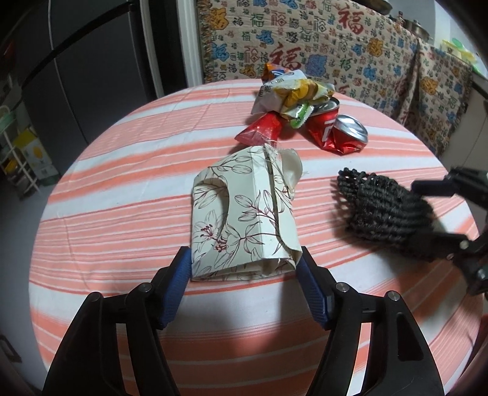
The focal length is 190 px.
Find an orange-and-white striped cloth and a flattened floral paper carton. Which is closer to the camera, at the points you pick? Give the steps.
Orange-and-white striped cloth: pixel (122, 189), depth: about 15.6 cm
Flattened floral paper carton: pixel (241, 213), depth: about 10.7 cm
Compare the depths: 10.7 < 15.6
Answer: flattened floral paper carton
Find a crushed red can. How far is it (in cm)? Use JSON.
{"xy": [339, 131], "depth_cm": 17.8}
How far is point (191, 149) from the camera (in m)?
0.19
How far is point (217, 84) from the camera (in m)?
0.32
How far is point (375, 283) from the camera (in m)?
0.10
